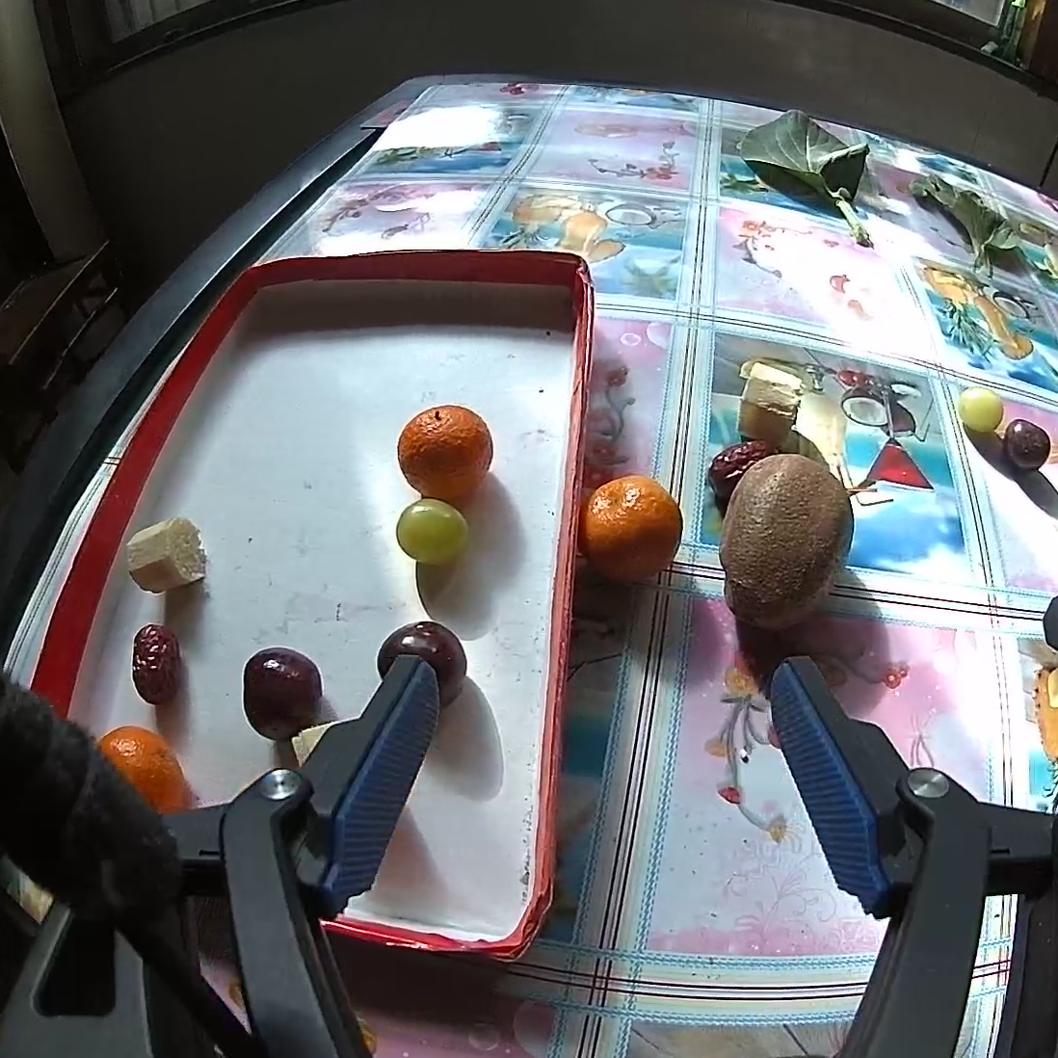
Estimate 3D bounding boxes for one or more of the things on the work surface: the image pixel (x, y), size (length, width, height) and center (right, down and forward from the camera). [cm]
1. brown kiwi: [787, 528], [5.3, 4.1, 3.8], [8.2, 1.0, 18.7] cm

